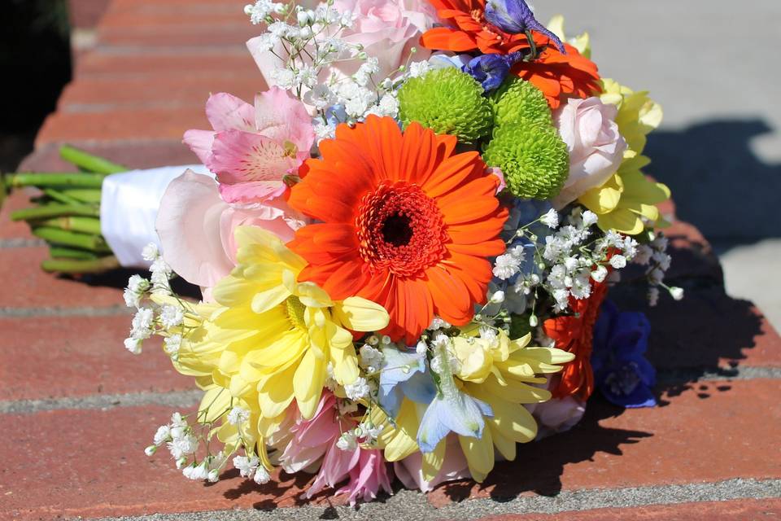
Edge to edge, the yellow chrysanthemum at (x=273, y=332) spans 7.9 centimetres.
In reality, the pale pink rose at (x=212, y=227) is 6.2 centimetres wide.
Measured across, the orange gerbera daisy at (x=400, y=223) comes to 9.0 centimetres.
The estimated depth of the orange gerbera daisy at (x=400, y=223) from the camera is 56.7 centimetres.
